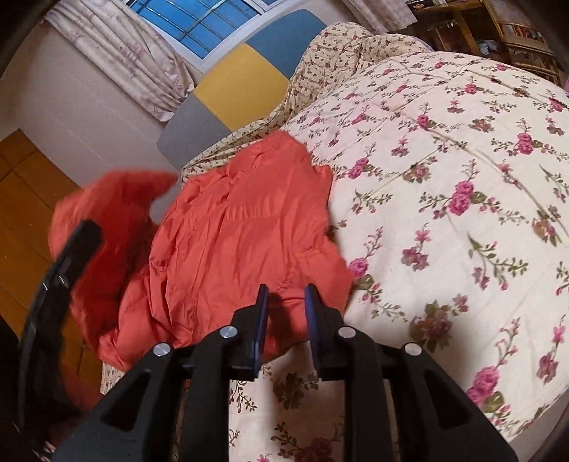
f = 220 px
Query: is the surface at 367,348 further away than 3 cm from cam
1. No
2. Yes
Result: 2. Yes
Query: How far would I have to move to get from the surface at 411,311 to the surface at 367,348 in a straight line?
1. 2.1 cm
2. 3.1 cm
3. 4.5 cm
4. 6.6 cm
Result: 4. 6.6 cm
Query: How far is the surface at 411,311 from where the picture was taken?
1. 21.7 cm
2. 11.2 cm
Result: 2. 11.2 cm
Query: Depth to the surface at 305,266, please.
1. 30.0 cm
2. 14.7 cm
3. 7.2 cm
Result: 2. 14.7 cm
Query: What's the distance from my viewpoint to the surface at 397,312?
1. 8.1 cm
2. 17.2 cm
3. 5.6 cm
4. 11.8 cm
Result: 4. 11.8 cm
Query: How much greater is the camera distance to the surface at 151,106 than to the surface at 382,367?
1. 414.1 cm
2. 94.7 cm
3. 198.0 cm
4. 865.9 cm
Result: 2. 94.7 cm
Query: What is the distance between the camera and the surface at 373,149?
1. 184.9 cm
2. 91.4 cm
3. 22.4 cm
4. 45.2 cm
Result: 3. 22.4 cm
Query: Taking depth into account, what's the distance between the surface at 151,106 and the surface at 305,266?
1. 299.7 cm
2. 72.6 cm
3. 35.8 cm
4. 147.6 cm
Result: 4. 147.6 cm
